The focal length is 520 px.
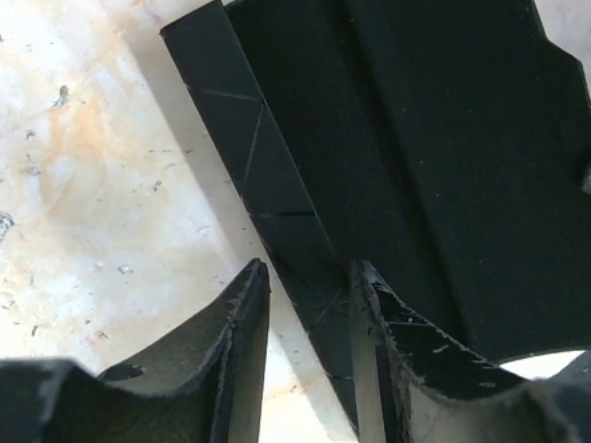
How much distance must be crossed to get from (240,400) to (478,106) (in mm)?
121

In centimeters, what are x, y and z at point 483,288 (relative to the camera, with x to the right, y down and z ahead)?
(6.6, 2.3, 18.1)

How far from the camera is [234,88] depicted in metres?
0.137

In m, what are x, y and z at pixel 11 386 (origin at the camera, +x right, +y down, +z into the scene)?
(-0.018, 0.011, 0.034)

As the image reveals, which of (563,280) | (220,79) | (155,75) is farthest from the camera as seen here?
(563,280)

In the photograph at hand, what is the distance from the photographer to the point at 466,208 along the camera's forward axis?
0.568ft

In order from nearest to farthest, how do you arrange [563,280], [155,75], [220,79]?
[220,79]
[155,75]
[563,280]

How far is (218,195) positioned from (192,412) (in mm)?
119

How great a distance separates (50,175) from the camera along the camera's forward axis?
0.156 metres

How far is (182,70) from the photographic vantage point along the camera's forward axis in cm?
14.0

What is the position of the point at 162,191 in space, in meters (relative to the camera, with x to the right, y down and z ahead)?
(-0.042, -0.010, 0.165)

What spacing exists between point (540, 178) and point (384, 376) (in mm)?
120

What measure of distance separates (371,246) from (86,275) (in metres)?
0.092

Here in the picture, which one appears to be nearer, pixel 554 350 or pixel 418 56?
pixel 418 56

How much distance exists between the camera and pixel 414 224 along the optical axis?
17.4cm

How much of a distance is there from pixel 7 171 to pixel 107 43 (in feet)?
0.157

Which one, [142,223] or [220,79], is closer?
[220,79]

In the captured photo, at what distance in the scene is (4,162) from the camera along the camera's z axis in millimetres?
153

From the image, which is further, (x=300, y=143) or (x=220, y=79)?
(x=300, y=143)

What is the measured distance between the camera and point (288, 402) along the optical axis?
0.189 metres

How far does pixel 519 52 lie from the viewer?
0.158 metres

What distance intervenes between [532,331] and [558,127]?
73 mm

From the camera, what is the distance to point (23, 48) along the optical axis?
14.9 cm
